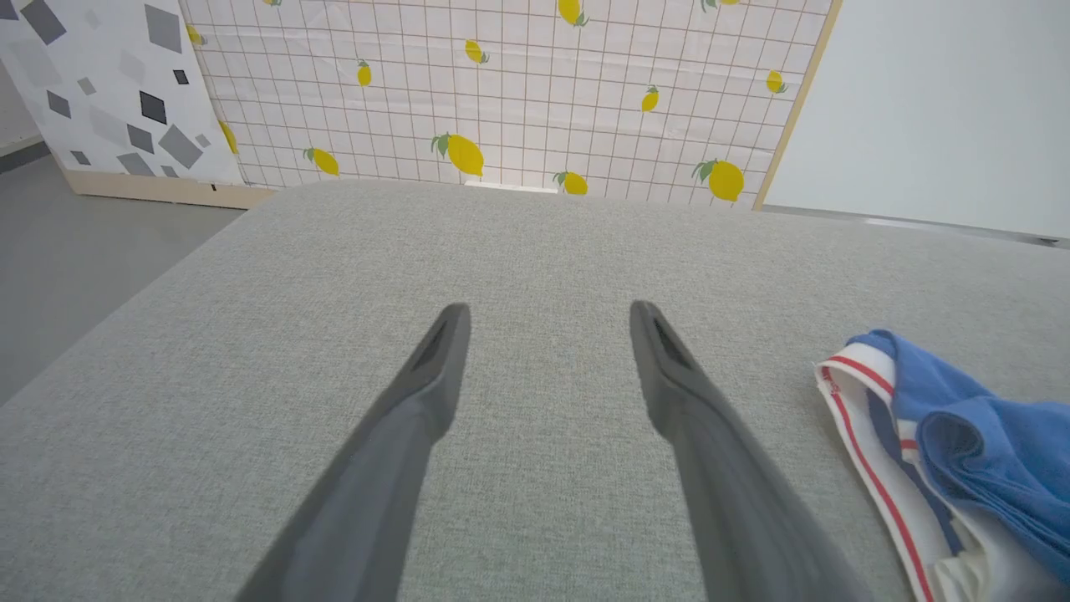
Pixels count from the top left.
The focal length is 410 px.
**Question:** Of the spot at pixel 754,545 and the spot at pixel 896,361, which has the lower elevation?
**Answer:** the spot at pixel 896,361

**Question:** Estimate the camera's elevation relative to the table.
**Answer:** 18.8 cm

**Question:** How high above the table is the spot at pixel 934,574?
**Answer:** 0.0 cm

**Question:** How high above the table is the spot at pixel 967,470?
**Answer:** 2.9 cm

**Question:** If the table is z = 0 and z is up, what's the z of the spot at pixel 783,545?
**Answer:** 12.8 cm

